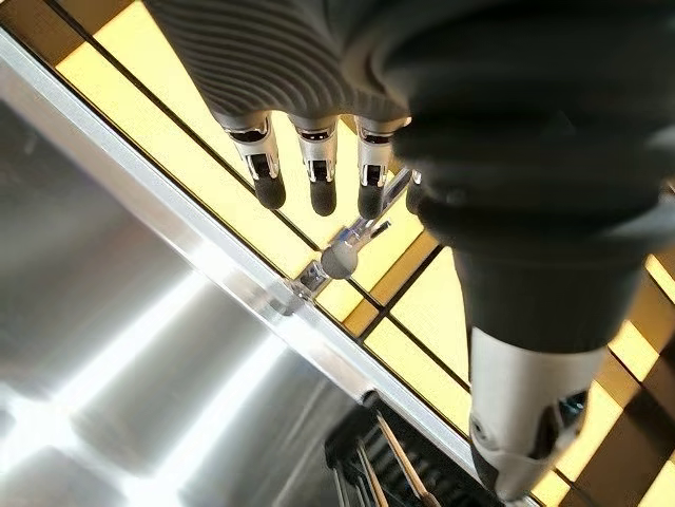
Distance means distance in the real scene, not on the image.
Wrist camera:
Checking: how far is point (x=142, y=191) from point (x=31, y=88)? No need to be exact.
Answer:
About 7 in.
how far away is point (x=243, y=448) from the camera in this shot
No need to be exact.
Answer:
About 17 in.
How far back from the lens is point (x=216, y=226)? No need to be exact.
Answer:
Around 18 in.
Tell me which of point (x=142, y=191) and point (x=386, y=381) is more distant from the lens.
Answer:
My answer is point (x=386, y=381).
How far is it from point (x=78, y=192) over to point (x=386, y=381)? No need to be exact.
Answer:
18 in or so.
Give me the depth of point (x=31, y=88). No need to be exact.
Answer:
Roughly 15 in.
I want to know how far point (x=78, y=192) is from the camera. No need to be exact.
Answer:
16 in, roughly.
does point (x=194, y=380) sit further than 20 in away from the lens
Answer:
Nope.
